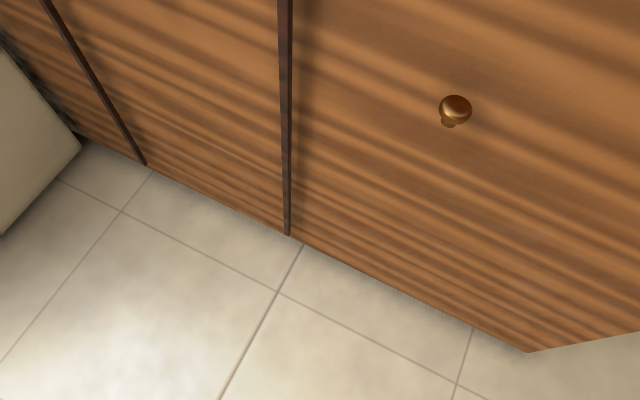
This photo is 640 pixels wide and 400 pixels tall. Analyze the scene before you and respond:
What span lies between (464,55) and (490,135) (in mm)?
94

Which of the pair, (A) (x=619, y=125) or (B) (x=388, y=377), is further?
(B) (x=388, y=377)

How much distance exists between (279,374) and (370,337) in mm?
196

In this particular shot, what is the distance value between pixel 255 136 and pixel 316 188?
0.128m

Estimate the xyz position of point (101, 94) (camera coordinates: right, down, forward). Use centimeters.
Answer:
(-36.2, -17.5, 67.7)

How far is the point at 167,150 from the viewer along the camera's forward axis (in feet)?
2.684

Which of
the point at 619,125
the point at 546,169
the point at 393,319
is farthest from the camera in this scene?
the point at 393,319

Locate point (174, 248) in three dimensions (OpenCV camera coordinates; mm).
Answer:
(-318, 106, 893)

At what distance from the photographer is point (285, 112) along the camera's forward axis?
18.79 inches

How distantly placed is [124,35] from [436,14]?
0.424m

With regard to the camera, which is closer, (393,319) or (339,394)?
(339,394)

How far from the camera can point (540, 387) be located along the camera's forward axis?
0.819 m

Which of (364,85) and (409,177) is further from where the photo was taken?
(409,177)

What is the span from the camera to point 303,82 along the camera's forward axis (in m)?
0.458

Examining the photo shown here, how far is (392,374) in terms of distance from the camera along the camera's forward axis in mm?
811

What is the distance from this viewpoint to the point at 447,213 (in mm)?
544

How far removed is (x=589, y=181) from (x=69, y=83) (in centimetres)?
84.0

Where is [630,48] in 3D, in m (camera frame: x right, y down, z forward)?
(0.209, -0.102, 0.276)

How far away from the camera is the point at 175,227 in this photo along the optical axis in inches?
36.01

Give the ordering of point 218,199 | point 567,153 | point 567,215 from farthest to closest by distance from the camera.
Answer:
1. point 218,199
2. point 567,215
3. point 567,153

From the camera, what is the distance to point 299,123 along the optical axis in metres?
0.528

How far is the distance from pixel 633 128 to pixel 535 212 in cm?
15.5

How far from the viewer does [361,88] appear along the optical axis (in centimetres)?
42.4
